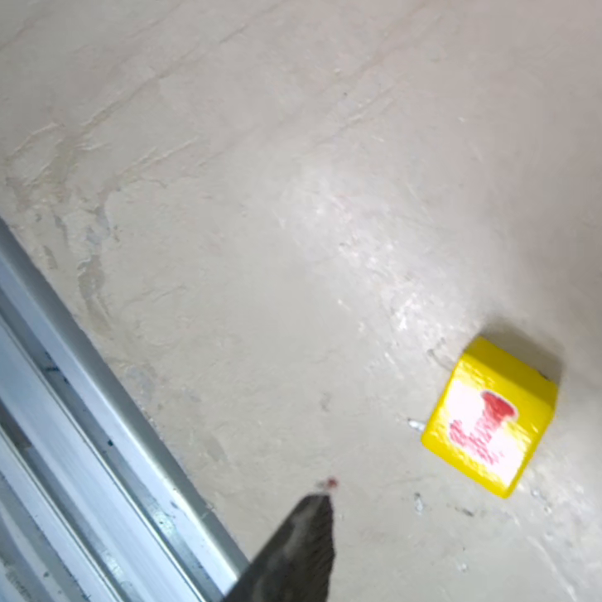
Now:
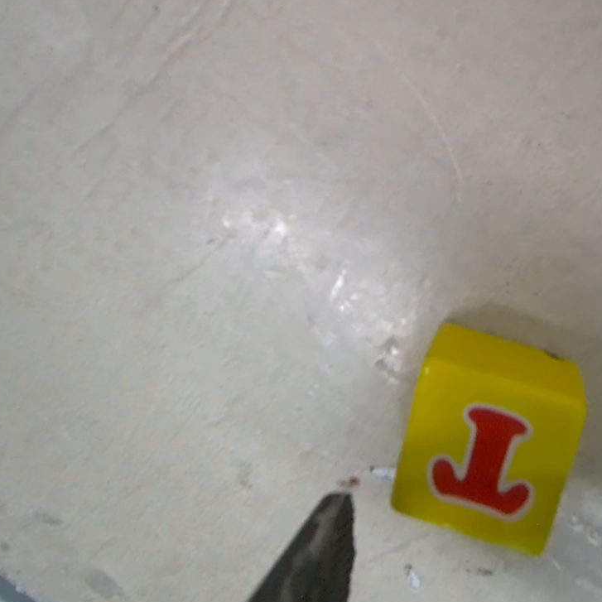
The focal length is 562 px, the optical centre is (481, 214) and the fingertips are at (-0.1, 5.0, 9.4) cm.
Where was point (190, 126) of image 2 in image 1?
[347, 170]
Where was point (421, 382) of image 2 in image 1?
[454, 370]
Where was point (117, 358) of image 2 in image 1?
[264, 303]
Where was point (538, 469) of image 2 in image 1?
[516, 442]
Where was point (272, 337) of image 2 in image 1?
[366, 315]
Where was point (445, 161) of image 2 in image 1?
[501, 232]
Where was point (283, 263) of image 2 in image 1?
[384, 270]
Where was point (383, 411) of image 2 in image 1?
[425, 383]
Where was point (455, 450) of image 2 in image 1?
[466, 417]
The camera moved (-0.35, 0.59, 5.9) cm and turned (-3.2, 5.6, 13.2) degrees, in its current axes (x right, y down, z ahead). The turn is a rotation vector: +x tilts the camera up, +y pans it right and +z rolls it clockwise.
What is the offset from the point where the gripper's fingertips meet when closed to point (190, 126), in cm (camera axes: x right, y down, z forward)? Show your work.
Same point in image 1: (347, 170)
Lens distortion: small
Corrected for the turn = (347, 170) rotated by (3.2, -5.6, -13.2) degrees = (277, 176)
Disparity in x = 277 - 190 = 87 px
Pixels from centre = 277 - 481 = -204 px
Depth = (focal length × move right - pixels from centre × move ahead) / disparity = (562 × (-0.35) - (-204) × 5.9) / 87 = (-196.7 - (-1203.6)) / 87 = 1006.9 / 87 = 11.6 cm
Right of the camera = (x - centre x) × depth / focal length = (190 - 481) × 11.6 / 562 = -6.0 cm
Down from the camera = (y - centre y) × depth / focal length = (126 - 214) × 11.6 / 562 = -1.8 cm
Offset = (right, down, depth) - fingertips = (-6.0, -1.8, 11.6) - (-0.1, 5.0, 9.4) = (-5.9, -6.8, 2.2) cm
Would the fingertips close on that exact spot? no
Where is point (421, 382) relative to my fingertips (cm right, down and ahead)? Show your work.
Same point in image 1: (454, 370)
Lens distortion: small, but non-square pixels can throw off triangulation
Depth by eye ≈ 9.7 cm
Right of the camera ≈ -1.0 cm
Down from the camera ≈ 2.7 cm
Offset = (right, down, depth) - fingertips = (-1.0, 2.7, 9.7) - (-0.1, 5.0, 9.4) = (-0.9, -2.3, 0.3) cm
Would the fingertips close on that exact spot? no
